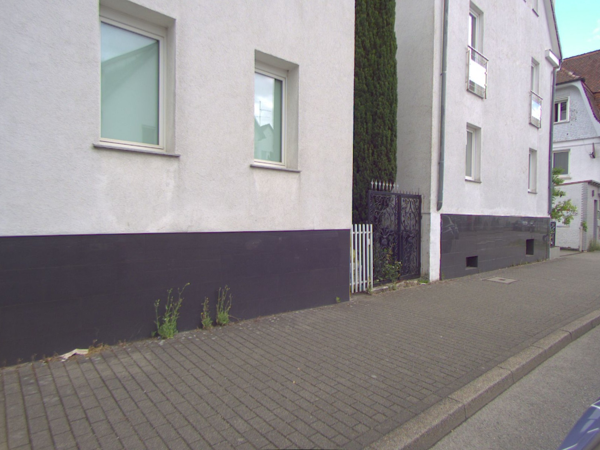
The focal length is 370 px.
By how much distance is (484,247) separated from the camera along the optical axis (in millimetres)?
9889

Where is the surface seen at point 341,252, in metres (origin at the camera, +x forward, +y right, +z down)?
(6.00, 0.67, 0.43)

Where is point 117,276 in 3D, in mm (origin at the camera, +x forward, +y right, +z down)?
(3791, -1846, 502)

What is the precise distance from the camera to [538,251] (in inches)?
506

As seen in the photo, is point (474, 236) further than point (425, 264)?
Yes

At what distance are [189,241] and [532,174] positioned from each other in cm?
1274

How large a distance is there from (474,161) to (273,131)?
6.53m

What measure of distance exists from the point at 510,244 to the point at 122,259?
429 inches

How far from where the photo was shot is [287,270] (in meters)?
5.27

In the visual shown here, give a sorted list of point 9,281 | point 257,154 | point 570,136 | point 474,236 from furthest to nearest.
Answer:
point 570,136, point 474,236, point 257,154, point 9,281

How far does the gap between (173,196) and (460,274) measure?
7266 millimetres

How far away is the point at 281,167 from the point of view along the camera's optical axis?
5.15m

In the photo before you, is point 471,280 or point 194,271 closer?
point 194,271

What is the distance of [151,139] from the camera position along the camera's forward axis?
4.35 meters

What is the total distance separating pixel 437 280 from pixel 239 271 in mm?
5101

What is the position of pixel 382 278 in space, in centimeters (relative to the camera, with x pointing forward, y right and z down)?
(721, 160, 100)

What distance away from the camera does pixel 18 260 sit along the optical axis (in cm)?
328

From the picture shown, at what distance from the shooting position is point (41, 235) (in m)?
3.39

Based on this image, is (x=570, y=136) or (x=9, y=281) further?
(x=570, y=136)

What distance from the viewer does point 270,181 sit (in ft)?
16.7

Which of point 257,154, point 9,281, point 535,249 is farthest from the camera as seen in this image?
point 535,249

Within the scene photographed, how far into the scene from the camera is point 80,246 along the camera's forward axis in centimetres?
360

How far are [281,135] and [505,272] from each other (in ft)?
24.7
